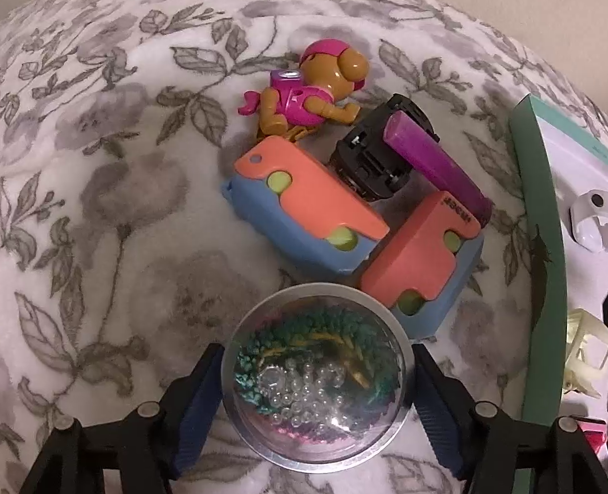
Q1. Is it more than 100 mm from the camera to the surface at (298, 228)? (Y/N)
A1. Y

Q2. Work out how far the surface at (294, 154) is from the camera's viewpoint. Reply in plain English.
A2. From the look of it, the surface at (294, 154) is 133 mm from the camera.

Q3. If I'm looking through this camera, how far away is the surface at (419, 319)? Reply in plain English.
A3. The image puts the surface at (419, 319) at a depth of 120 mm.

